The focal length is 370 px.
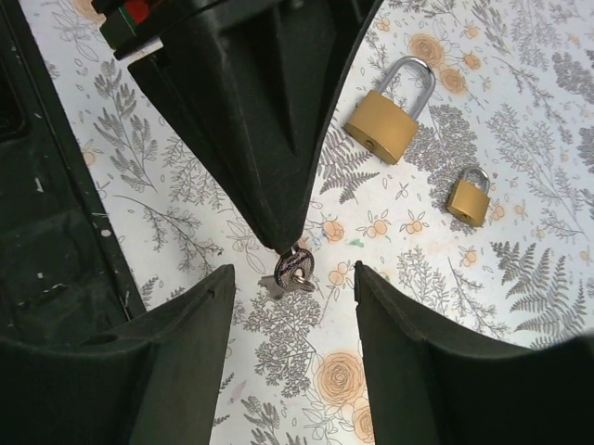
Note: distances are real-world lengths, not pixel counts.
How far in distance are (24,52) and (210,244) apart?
0.20 metres

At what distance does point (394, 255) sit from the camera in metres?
0.31

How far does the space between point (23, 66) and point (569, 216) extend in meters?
0.51

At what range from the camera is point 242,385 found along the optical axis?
0.858 ft

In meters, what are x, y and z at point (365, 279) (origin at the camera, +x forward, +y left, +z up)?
(0.130, -0.024, -0.019)

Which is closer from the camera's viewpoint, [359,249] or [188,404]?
[188,404]

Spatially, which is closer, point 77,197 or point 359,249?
point 77,197

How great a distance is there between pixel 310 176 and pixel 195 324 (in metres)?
0.07

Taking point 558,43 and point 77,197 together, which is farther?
point 558,43

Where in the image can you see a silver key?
[295, 267]

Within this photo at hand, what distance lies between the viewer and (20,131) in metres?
0.26

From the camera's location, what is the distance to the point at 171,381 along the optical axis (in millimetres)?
78

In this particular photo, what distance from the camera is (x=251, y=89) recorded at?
10.6cm

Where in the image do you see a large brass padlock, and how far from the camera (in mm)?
[383, 128], 313 mm

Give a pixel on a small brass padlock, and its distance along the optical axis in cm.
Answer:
(469, 197), 33.2 cm

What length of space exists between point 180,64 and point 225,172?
37 mm

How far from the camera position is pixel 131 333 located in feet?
0.26

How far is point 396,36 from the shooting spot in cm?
36.4

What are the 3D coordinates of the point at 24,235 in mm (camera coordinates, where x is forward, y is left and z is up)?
(246, 186, -6)

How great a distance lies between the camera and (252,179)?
0.12 metres
